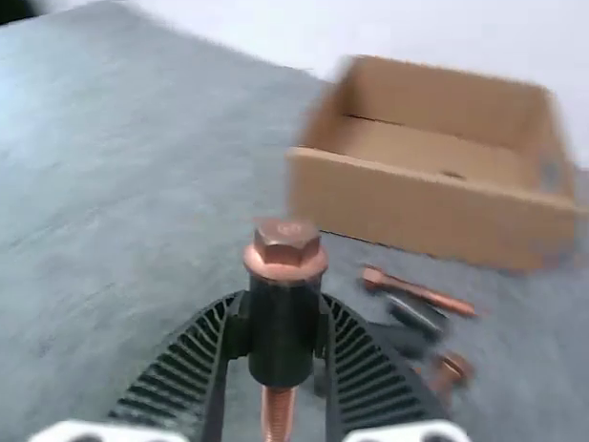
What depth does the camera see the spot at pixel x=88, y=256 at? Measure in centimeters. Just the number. 30.2
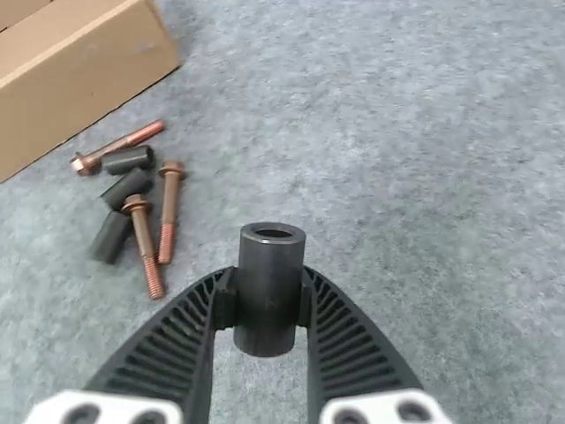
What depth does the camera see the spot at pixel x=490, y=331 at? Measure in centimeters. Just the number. 22.0
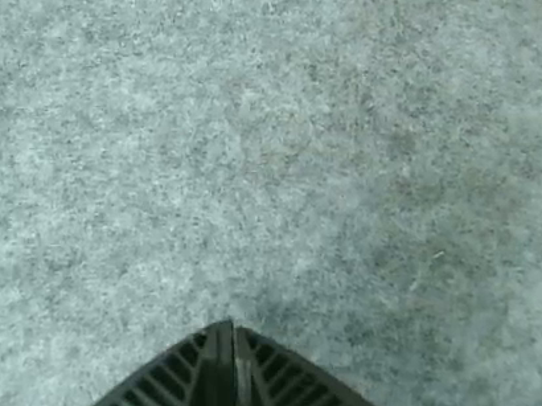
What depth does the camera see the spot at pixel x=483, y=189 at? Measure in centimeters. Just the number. 18.4
